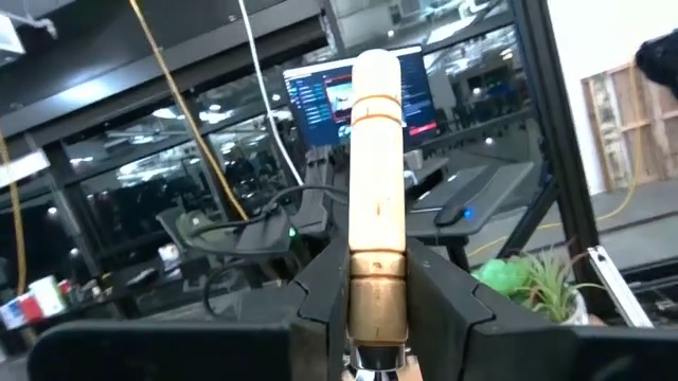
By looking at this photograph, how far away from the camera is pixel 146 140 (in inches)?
134.74

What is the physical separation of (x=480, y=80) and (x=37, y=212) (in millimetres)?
4685

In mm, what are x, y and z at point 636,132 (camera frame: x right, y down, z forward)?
(2414, -501, 2783)

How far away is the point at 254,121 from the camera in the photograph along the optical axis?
3.345m

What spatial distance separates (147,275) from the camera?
6.728 feet

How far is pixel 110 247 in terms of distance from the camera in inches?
141.00

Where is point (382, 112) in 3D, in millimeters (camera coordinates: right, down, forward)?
(14, -28, 120)

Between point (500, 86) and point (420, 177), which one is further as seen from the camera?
point (500, 86)

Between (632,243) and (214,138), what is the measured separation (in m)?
3.428

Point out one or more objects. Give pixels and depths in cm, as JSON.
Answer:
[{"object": "trowel", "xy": [376, 213], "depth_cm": 10.6}]

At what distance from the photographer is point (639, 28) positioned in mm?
2616

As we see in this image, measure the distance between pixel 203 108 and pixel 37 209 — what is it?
2077mm

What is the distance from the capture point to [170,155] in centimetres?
346.3

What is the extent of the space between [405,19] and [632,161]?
233.3cm

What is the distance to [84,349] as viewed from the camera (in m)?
0.036

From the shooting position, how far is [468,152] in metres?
3.399

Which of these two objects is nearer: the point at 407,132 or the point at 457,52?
the point at 407,132

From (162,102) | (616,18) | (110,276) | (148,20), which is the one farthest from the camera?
(162,102)
